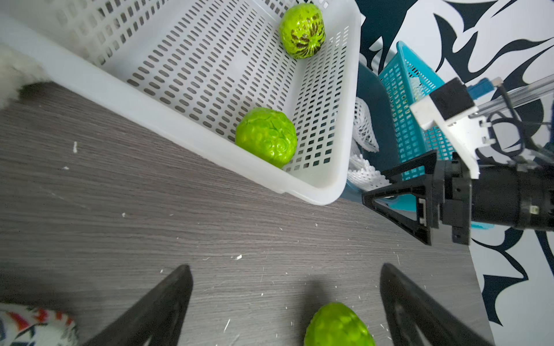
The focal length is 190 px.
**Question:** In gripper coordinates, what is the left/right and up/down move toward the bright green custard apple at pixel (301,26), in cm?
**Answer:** Right 2.9 cm, up 13.2 cm.

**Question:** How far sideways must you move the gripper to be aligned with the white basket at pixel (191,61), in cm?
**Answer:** Left 11.3 cm.

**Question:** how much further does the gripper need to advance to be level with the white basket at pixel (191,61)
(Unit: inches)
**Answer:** 8.3 in.

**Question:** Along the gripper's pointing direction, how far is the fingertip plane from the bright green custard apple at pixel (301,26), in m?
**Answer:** 0.284 m.

